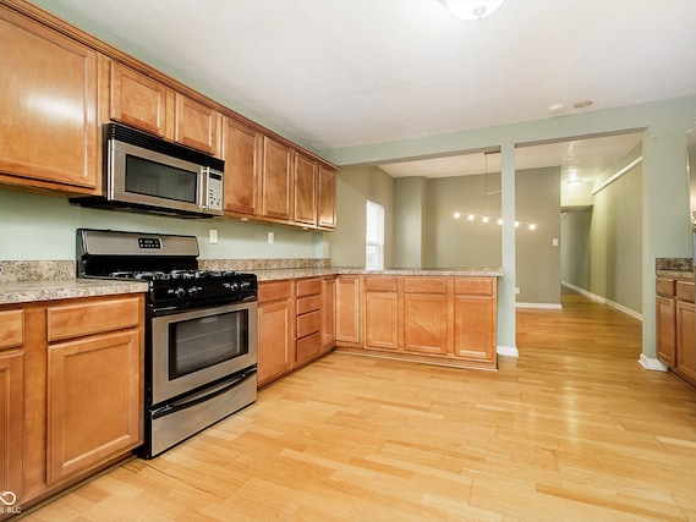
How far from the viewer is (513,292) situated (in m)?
3.34

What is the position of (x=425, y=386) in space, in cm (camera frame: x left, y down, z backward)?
(-63, 102, -267)

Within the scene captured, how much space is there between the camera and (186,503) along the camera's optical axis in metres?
1.45

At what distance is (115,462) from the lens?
5.64 ft

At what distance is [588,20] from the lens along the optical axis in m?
1.92

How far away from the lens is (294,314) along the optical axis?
2.95m

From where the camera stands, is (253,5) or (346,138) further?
(346,138)

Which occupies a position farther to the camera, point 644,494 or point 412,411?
point 412,411

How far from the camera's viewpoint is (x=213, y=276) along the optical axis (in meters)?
2.09

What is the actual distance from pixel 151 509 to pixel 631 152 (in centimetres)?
698

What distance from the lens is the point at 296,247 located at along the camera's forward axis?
13.0ft

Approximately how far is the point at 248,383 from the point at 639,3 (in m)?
3.30

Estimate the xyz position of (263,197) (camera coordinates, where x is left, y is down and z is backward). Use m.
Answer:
(0.73, -0.56, -2.95)

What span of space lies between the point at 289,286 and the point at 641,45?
306cm

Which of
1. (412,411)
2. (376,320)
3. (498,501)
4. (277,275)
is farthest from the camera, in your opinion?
(376,320)

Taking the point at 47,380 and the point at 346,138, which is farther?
the point at 346,138

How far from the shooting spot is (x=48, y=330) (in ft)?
4.62

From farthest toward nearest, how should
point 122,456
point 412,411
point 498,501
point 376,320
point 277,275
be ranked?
point 376,320 → point 277,275 → point 412,411 → point 122,456 → point 498,501

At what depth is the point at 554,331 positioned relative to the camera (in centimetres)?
443

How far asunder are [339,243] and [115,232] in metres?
2.81

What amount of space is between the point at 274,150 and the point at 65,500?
2633 mm

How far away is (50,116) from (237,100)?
1670mm

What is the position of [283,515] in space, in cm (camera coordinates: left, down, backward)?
(26, 102, -135)
